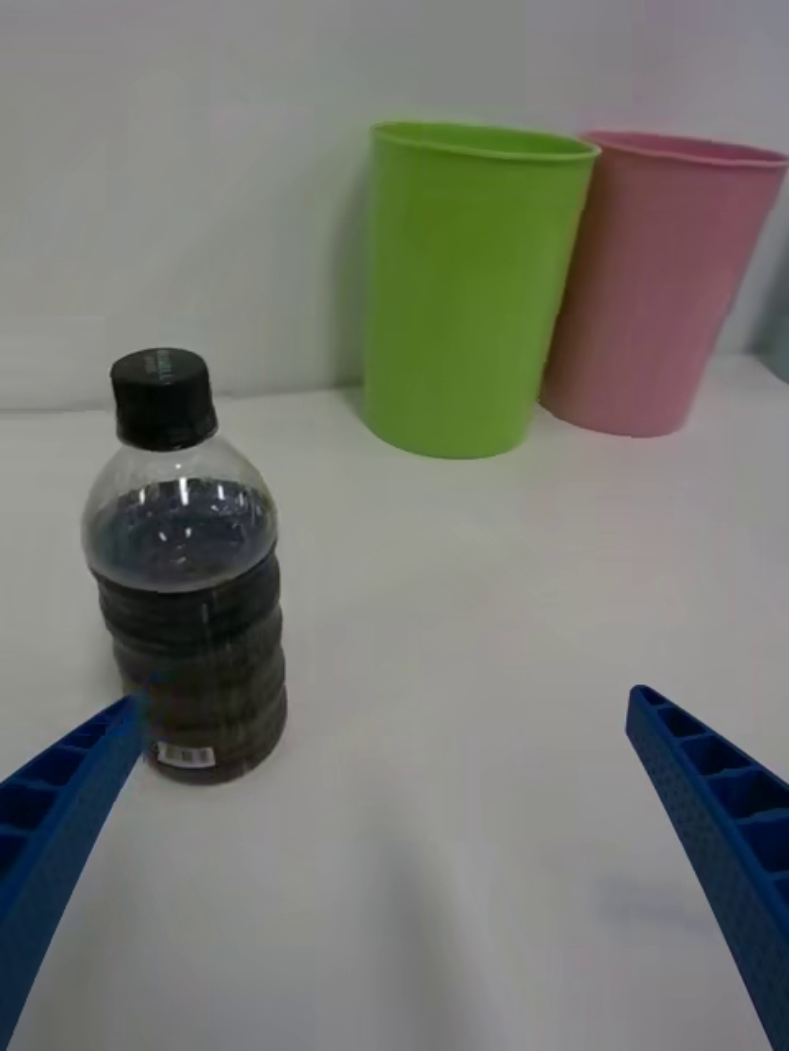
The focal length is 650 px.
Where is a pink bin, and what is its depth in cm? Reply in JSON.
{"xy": [661, 250], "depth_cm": 48.9}
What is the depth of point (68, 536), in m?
0.413
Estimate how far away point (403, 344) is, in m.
0.486
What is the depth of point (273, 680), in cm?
27.2
